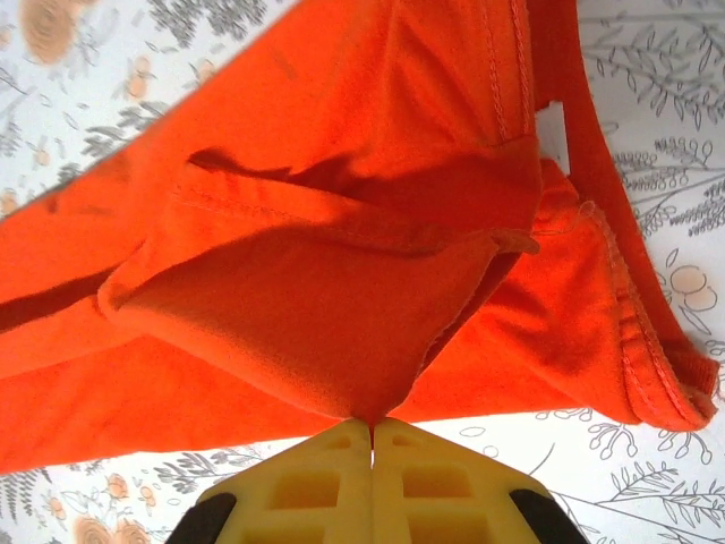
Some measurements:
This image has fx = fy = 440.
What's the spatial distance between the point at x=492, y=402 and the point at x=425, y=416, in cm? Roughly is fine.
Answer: 3 centimeters
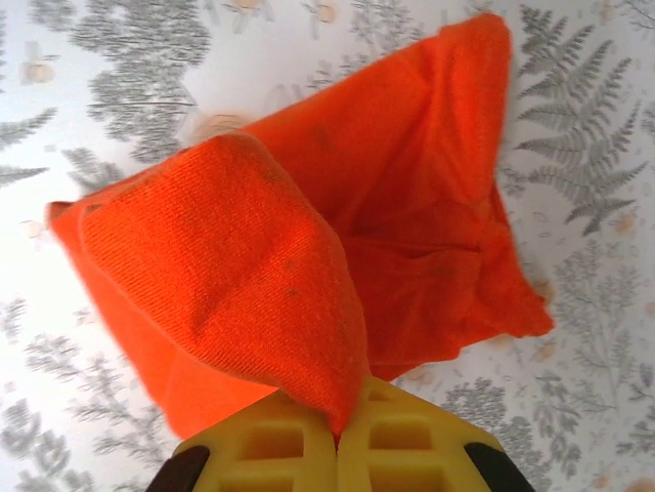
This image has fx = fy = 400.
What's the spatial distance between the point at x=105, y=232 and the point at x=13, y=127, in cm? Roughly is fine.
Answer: 17 centimeters
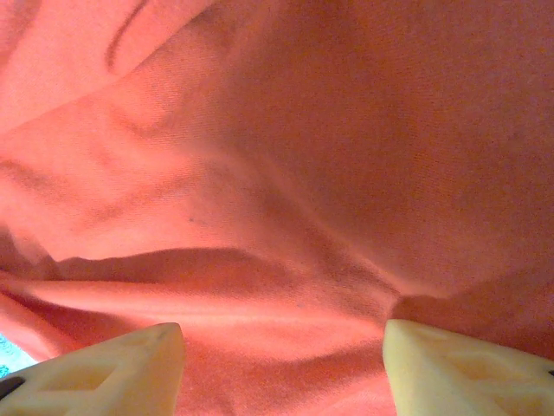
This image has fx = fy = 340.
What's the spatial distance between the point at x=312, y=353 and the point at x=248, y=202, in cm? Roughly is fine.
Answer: 5 centimeters
